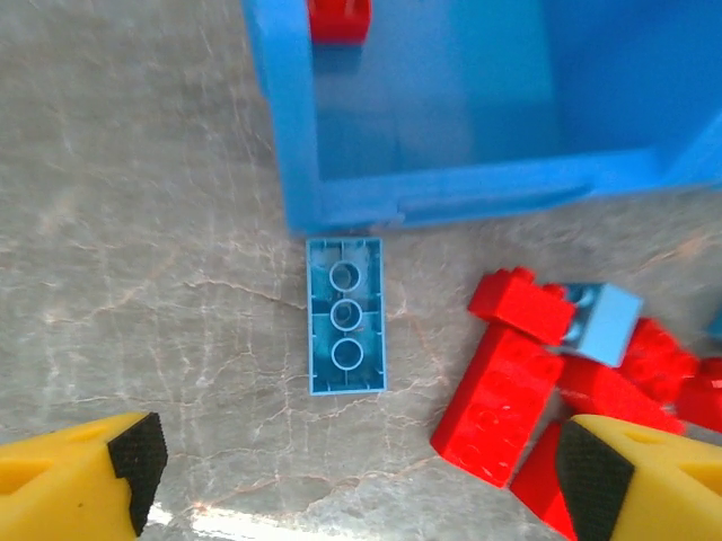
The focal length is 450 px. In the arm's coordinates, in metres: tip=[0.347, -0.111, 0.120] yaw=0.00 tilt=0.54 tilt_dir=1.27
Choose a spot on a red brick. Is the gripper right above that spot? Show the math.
Red brick: pixel (340, 17)
Going straight down, the gripper lands at: (324, 367)
Offset right in the image ≈ 0.007 m
Offset up in the image ≈ 0.148 m
Image right, in the arm's axes = (cos(yaw), sin(yaw)) = (cos(0.00), sin(0.00)) = (1.000, 0.000)
Image up, in the arm's axes = (-sin(yaw), cos(yaw)) = (0.000, 1.000)
Move = offset right × image right + offset up × image up = 0.007 × (1.000, 0.000) + 0.148 × (0.000, 1.000) = (0.007, 0.148) m
Goal = tip + move = (0.347, -0.111) + (0.007, 0.148) = (0.354, 0.037) m
Distance to move = √(0.007² + 0.148²) = 0.148 m
Lined up (within 0.02 m)? 0.148 ≥ 0.02, so no
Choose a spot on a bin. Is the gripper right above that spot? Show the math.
Bin: pixel (295, 135)
Going straight down, the gripper lands at: (324, 367)
Offset right in the image ≈ -0.014 m
Offset up in the image ≈ 0.072 m
Image right, in the arm's axes = (cos(yaw), sin(yaw)) = (cos(0.00), sin(0.00)) = (1.000, 0.000)
Image up, in the arm's axes = (-sin(yaw), cos(yaw)) = (0.000, 1.000)
Move = offset right × image right + offset up × image up = -0.014 × (1.000, 0.000) + 0.072 × (0.000, 1.000) = (-0.014, 0.072) m
Goal = tip + move = (0.347, -0.111) + (-0.014, 0.072) = (0.333, -0.039) m
Distance to move = √((-0.014)² + 0.072²) = 0.073 m
Lined up (within 0.02 m)? 0.073 ≥ 0.02, so no
